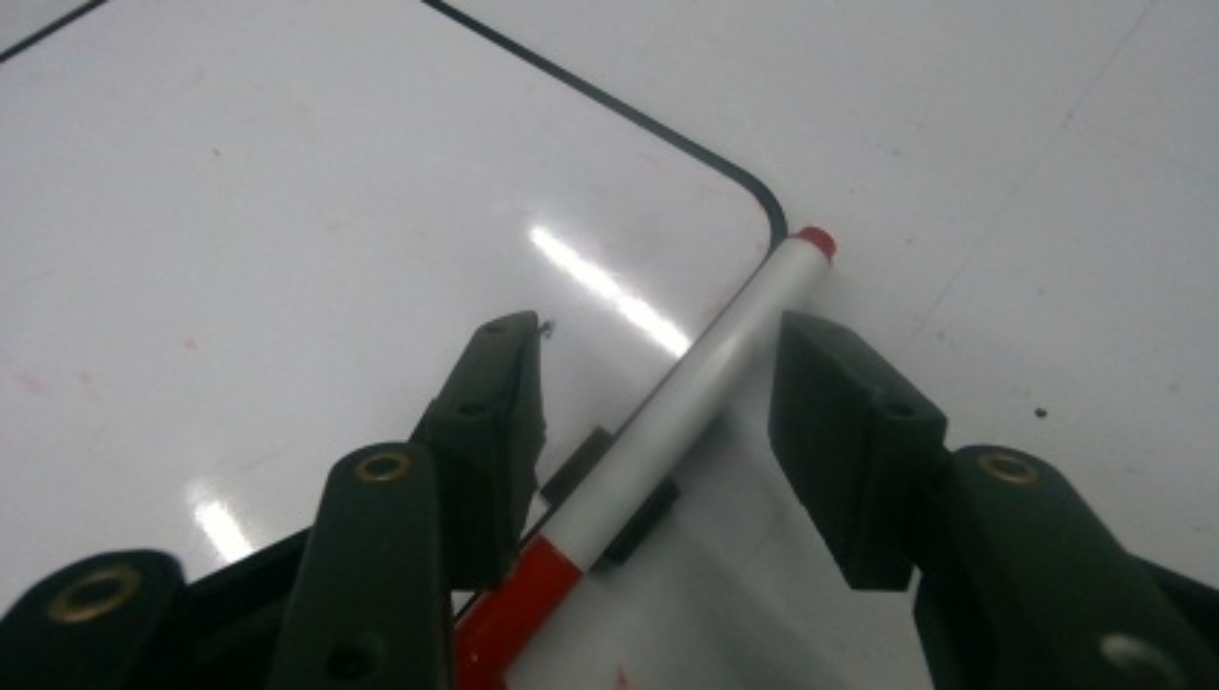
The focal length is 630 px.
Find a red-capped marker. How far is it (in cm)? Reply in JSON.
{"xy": [691, 403], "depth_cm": 11.5}
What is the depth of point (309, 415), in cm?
12.1
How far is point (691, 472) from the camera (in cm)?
11.6
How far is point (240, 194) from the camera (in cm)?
14.7
